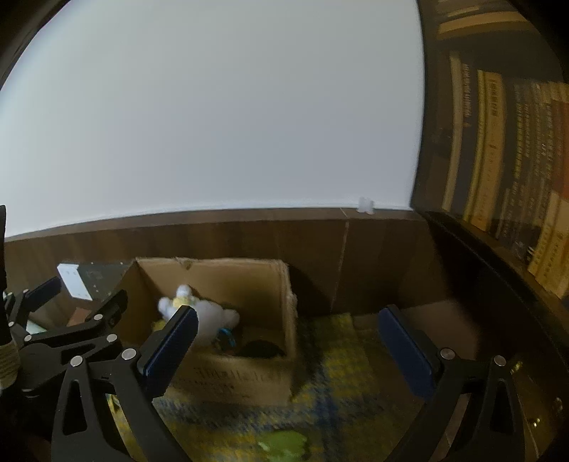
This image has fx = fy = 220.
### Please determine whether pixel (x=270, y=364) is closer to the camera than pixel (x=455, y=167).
Yes

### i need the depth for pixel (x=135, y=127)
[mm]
234 mm

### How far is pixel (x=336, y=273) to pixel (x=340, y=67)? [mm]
319 mm

